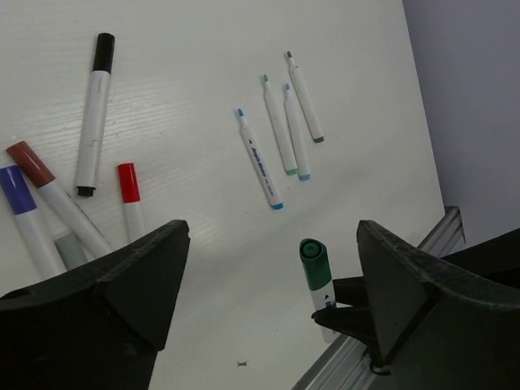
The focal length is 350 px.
Query: Find the depth of the blue cap at (9,177). Report lengths in cm.
Result: Around 21.6 centimetres.
Query: How much is the width of the green cap at (312,249)? Report lengths in cm.
Result: Roughly 1.2 centimetres.
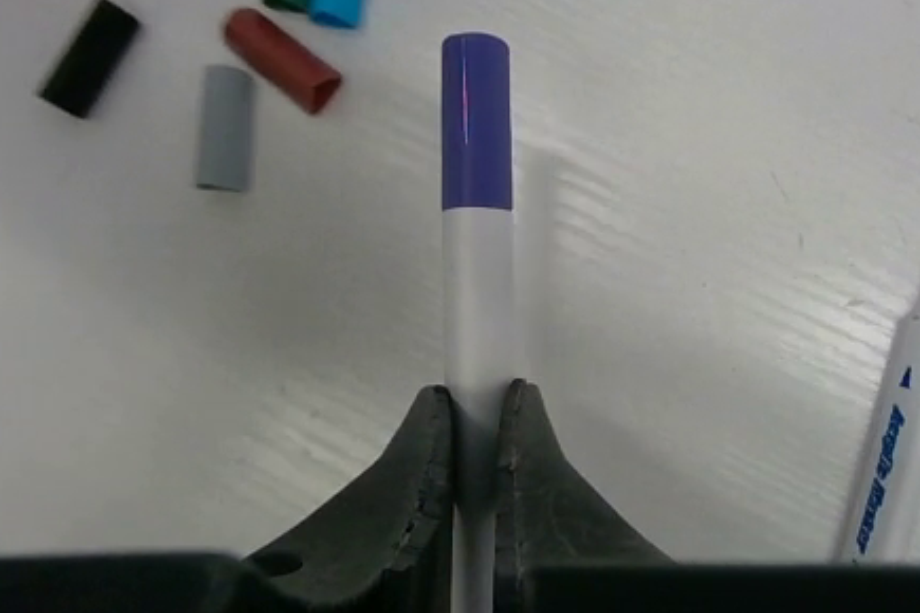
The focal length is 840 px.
Query: Find the depth of the blue cap at (479,144). Report lengths in cm.
Result: Around 13.9 centimetres.
Query: How much is the width of the blue cap at (479,144)? Report lengths in cm.
Result: Roughly 1.1 centimetres.
